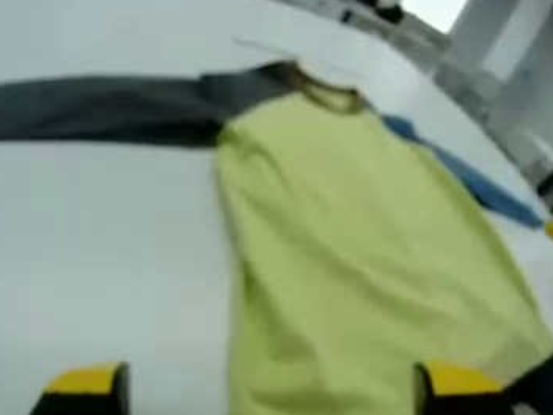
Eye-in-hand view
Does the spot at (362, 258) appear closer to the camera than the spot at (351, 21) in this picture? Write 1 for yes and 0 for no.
1
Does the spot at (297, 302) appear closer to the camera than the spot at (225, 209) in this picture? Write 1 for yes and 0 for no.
1
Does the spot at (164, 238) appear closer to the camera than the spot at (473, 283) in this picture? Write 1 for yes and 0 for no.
1
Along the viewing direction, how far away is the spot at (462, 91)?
314.8cm.
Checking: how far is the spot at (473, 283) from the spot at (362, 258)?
13.3cm.
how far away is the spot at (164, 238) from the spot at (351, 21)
283.8cm.
